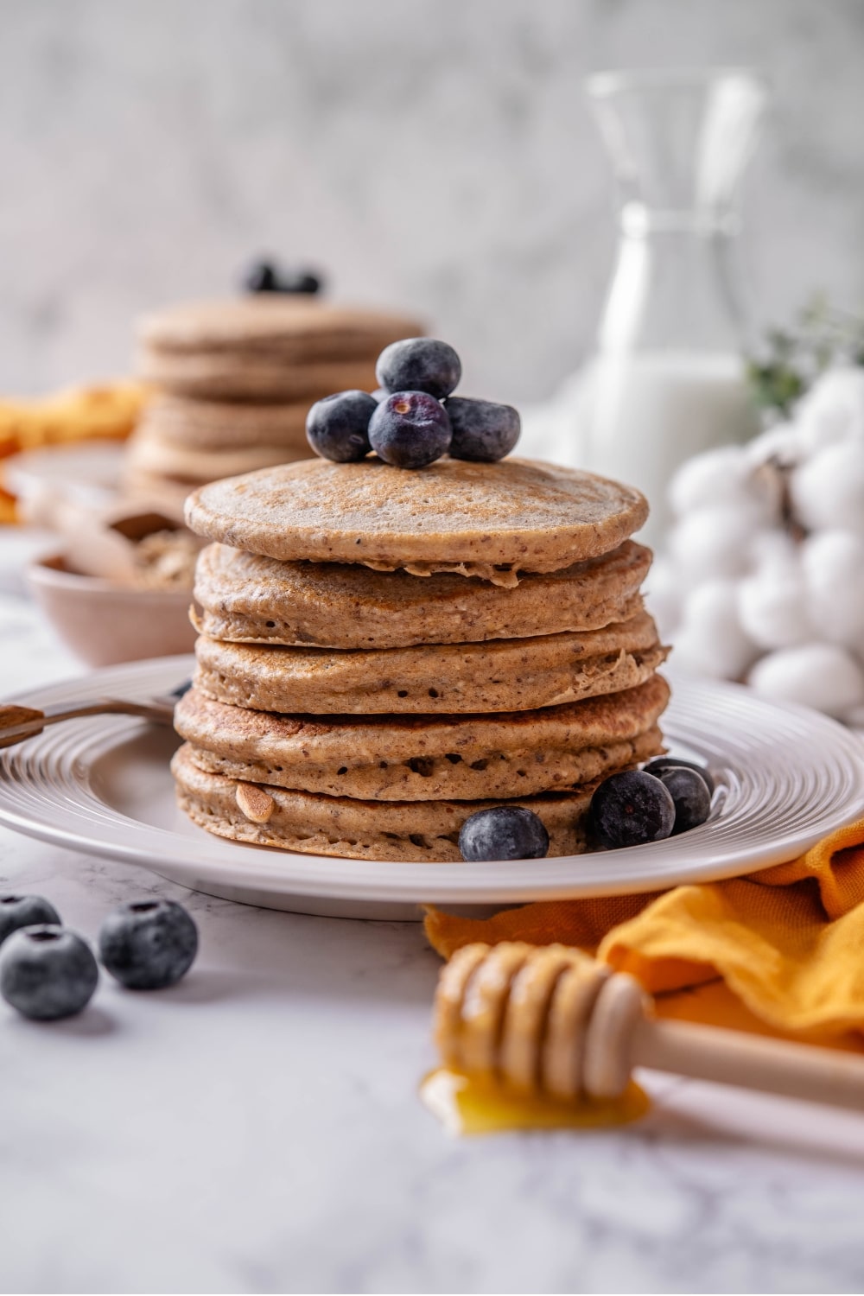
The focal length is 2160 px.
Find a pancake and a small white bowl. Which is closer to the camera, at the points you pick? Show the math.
Pancake: pixel (428, 746), depth ≈ 45.0 cm
Small white bowl: pixel (111, 616), depth ≈ 61.5 cm
Comparison: 45.0 < 61.5
Closer: pancake
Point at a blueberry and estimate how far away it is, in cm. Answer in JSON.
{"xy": [148, 943], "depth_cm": 41.1}
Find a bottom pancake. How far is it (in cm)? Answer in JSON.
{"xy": [358, 818], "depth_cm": 45.3}
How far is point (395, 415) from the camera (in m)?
0.47
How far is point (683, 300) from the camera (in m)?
0.76
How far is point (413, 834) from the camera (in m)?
0.46
